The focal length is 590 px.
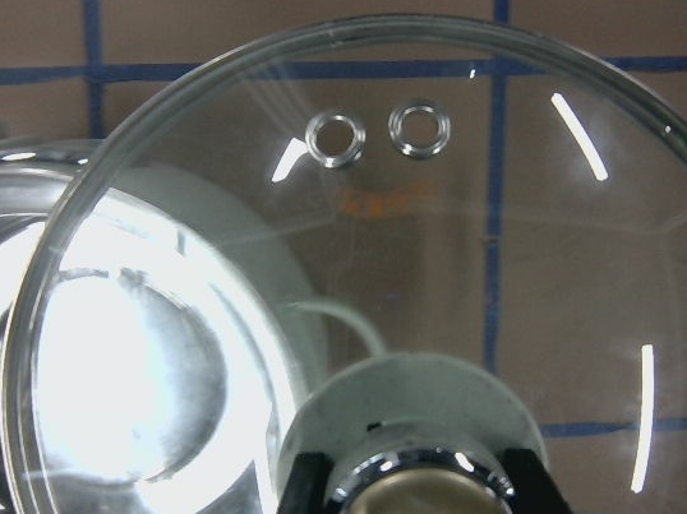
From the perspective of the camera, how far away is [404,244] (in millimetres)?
373

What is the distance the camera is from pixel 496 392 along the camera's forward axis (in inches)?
5.96

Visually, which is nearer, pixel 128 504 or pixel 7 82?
pixel 128 504

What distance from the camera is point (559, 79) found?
7.23 inches

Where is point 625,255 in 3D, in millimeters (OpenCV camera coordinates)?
(180, -1, 373)

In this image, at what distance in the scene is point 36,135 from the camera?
0.363m

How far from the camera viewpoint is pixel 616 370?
0.387 meters

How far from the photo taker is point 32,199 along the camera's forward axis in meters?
0.250

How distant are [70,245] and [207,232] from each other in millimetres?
69

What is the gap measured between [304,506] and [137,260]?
0.128 metres

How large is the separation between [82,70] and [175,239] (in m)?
0.197

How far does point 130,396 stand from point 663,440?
0.345m

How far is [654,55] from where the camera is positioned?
0.361m

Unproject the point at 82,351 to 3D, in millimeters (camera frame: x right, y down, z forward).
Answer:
(-98, 36, 226)

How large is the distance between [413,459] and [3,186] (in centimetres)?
20.8

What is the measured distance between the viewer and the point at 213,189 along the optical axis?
0.266 meters

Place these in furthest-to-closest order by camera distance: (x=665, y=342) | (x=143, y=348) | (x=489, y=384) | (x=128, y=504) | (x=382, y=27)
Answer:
(x=665, y=342)
(x=143, y=348)
(x=128, y=504)
(x=382, y=27)
(x=489, y=384)

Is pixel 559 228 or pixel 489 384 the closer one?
pixel 489 384

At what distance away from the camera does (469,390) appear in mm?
152

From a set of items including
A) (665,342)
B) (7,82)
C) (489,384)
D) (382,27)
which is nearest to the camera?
(489,384)

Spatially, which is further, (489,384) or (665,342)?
(665,342)

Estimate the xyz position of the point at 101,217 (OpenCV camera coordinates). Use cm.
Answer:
(-8.1, -1.3, 20.4)

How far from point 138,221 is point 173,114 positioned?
0.044 metres
